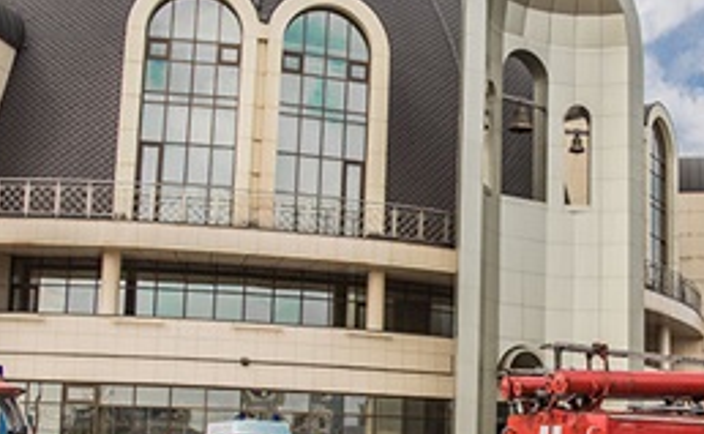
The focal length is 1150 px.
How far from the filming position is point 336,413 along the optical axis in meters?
34.4

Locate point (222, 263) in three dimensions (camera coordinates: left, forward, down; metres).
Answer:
(3.88, 35.21, 1.43)

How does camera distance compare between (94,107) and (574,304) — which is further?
(94,107)

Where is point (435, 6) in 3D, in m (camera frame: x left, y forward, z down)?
(-3.10, 42.54, -7.69)

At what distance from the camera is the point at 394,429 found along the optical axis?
3502cm

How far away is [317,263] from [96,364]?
703 centimetres

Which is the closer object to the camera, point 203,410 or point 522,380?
point 522,380

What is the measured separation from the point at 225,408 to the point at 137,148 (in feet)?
27.7

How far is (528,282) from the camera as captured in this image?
1217 inches

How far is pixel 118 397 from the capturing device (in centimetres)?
3346

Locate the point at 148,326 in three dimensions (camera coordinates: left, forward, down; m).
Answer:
(5.84, 33.79, 3.19)

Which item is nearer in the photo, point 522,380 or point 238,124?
point 522,380

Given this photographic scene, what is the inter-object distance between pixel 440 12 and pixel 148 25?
11133mm

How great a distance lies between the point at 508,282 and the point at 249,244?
26.2 feet

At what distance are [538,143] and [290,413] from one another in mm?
10814

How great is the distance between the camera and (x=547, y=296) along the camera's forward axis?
102 ft

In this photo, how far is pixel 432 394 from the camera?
35.4 m

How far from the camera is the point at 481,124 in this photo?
100 feet

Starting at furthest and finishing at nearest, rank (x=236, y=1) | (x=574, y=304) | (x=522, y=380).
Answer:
(x=236, y=1)
(x=574, y=304)
(x=522, y=380)

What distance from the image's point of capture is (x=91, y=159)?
118 feet

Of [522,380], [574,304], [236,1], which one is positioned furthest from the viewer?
[236,1]

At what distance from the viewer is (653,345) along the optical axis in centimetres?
4335

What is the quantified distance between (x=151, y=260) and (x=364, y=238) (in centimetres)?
639
